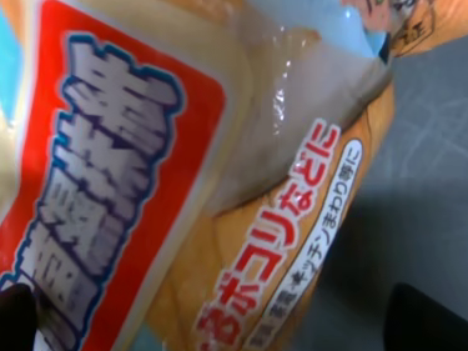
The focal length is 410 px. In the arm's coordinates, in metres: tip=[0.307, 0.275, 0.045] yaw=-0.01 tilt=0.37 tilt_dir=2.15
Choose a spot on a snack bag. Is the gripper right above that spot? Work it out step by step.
Snack bag: pixel (145, 95)
Where the gripper would land: (200, 306)
Gap right in the image: about -0.007 m
Gap up in the image: about 0.049 m
Image right, in the arm's axes = (cos(yaw), sin(yaw)) = (cos(-0.01), sin(-0.01)) = (1.000, -0.010)
Image up, in the arm's axes = (-sin(yaw), cos(yaw)) = (0.010, 1.000)
Move = gap right * image right + gap up * image up = -0.007 * (1.000, -0.010) + 0.049 * (0.010, 1.000) = (-0.007, 0.049) m
New position = tip + move = (0.307, 0.275) + (-0.007, 0.049) = (0.300, 0.324) m
Distance to move = sqrt((-0.007)^2 + 0.049^2) = 0.049 m
Lined up (within 0.02 m)? 0.049 >= 0.02, so no
